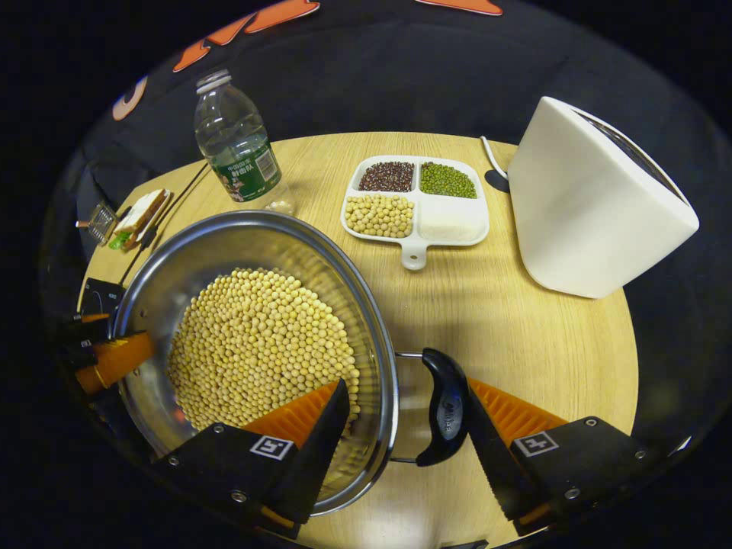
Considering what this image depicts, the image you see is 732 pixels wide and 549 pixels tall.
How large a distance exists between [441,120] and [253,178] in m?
0.355

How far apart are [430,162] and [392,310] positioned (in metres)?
0.225

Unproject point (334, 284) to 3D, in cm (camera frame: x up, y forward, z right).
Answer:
(-0.8, 15.9, -2.1)

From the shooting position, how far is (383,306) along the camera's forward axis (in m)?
0.194

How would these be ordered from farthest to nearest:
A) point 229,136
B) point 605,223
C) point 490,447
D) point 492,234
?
point 492,234
point 229,136
point 605,223
point 490,447

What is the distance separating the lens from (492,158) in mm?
287

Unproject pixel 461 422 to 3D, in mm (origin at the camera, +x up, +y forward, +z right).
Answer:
(-86, 94, 45)

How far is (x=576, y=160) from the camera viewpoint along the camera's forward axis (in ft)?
0.346

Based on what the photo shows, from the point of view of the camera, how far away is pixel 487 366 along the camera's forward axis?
15.7 centimetres

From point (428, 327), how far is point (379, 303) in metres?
0.045

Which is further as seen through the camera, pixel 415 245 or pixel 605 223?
pixel 415 245

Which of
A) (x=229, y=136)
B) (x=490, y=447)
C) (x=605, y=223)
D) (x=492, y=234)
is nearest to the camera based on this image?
(x=490, y=447)

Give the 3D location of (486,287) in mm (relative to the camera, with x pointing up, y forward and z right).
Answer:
(-12, 192, 104)

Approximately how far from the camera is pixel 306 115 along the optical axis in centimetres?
34.7

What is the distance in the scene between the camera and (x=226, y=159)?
6.30 inches

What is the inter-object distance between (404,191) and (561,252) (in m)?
0.173

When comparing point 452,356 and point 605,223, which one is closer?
point 605,223

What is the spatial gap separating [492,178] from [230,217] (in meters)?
0.309

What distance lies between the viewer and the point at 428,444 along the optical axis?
0.435ft

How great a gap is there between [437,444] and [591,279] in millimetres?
188

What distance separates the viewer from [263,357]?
16.6 centimetres

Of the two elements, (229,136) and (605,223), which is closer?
(605,223)

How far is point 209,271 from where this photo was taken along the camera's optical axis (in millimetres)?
188
